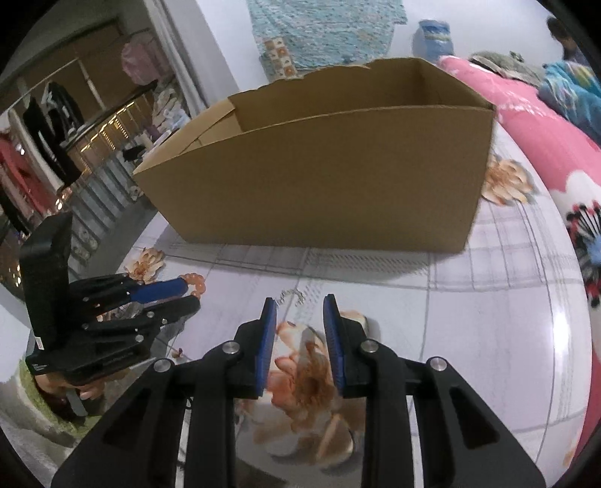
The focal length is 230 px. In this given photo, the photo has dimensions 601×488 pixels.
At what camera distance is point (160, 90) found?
1.51 m

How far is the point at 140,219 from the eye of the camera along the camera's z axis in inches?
63.21

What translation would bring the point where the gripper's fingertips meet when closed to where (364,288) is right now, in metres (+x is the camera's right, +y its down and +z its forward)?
(0.047, -0.008, 0.031)

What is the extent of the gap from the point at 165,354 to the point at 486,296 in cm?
27.0

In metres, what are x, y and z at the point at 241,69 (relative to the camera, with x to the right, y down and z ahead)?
(-0.471, -1.479, 1.444)

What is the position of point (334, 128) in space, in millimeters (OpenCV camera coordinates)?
(18, -59, 102)

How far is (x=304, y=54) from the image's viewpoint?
1533 millimetres

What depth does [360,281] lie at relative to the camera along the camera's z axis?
0.543ft

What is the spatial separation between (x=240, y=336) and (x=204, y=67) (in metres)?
2.01

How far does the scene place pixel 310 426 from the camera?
111 mm

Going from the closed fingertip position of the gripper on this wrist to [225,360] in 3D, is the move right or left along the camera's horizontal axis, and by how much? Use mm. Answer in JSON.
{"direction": "left", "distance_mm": 27}

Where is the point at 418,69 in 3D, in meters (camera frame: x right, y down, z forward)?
(0.149, -0.221, 0.191)

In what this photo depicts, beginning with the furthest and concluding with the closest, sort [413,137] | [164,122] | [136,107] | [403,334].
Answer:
1. [136,107]
2. [164,122]
3. [403,334]
4. [413,137]

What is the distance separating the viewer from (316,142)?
111 millimetres

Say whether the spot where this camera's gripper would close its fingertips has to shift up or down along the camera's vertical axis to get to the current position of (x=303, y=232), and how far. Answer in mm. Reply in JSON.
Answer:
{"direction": "up", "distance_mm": 49}

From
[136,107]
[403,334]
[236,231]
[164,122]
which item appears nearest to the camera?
[403,334]

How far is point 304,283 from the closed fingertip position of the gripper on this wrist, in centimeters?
5.2

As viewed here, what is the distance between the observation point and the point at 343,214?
152 millimetres

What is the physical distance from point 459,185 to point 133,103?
3.03 metres

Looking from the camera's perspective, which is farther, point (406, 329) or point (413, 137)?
point (406, 329)

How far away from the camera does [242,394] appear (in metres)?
0.06

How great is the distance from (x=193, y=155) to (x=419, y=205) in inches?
5.97

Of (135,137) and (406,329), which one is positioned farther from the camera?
(135,137)

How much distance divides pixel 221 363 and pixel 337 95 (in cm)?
32.7

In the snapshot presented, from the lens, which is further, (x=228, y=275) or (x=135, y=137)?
(x=135, y=137)

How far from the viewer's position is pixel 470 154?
8.6 centimetres

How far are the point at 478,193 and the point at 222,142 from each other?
0.512 feet
